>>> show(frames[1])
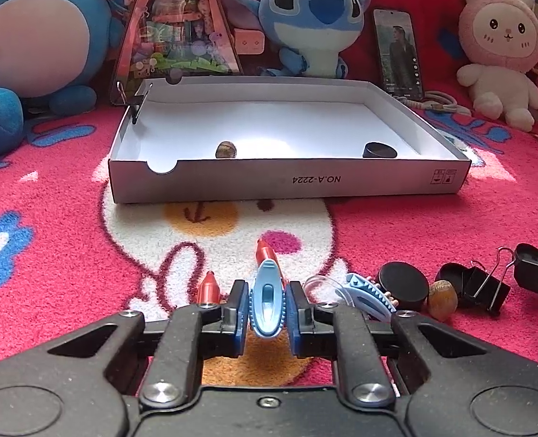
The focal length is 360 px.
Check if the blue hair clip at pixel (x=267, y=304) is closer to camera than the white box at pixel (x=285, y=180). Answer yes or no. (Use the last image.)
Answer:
Yes
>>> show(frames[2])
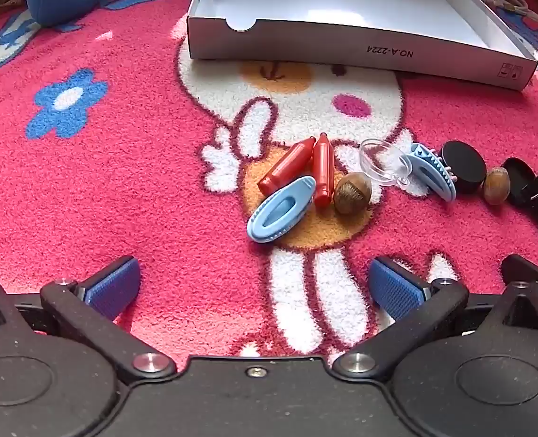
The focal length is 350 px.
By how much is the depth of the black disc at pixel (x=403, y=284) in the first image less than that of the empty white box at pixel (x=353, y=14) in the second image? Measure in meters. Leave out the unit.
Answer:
0.094
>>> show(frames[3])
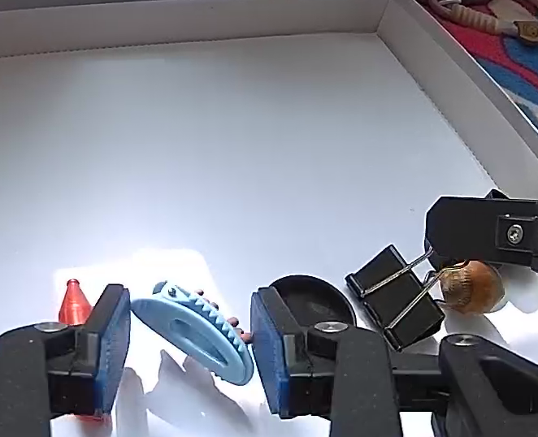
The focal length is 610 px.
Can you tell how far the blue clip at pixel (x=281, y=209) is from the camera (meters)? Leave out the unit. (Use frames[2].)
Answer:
0.160
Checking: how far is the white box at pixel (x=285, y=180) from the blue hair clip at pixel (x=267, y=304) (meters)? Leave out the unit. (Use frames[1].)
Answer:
0.122
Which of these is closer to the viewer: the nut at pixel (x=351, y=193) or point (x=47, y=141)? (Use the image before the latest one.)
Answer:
nut at pixel (x=351, y=193)
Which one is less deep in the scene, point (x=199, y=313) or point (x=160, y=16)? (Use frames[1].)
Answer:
point (x=199, y=313)
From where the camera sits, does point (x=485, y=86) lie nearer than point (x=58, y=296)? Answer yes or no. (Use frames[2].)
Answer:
No
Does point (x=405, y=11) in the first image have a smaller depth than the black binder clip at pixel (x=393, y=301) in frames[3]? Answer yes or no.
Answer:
No
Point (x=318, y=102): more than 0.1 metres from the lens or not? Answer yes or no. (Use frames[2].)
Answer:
Yes
